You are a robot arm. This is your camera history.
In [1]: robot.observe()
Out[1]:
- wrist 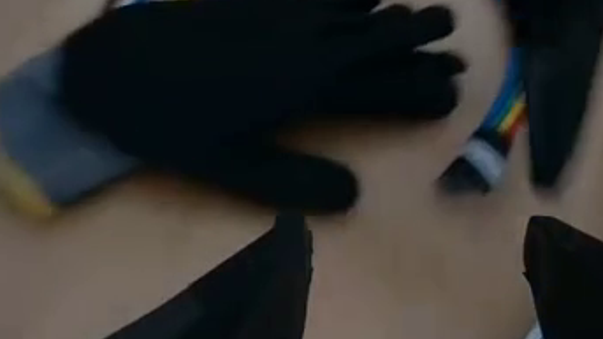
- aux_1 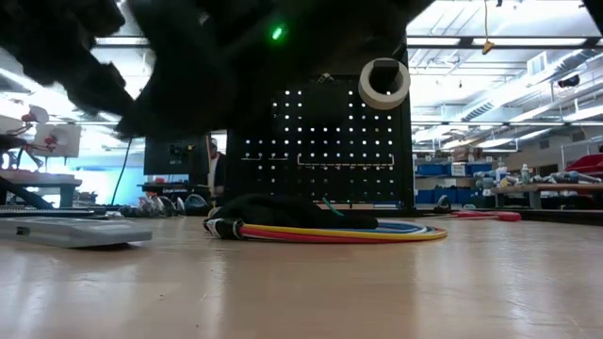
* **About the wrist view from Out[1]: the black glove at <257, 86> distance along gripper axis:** 14.5 cm.
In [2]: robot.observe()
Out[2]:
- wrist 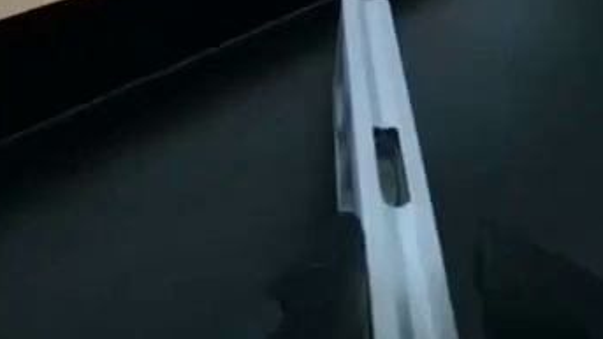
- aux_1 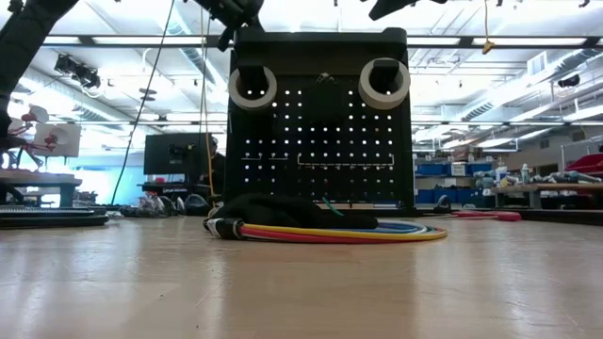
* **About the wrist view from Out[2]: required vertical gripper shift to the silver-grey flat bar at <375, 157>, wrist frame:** Up by 1.2 cm.
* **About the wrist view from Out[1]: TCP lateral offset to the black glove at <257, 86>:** Left by 5.7 cm.
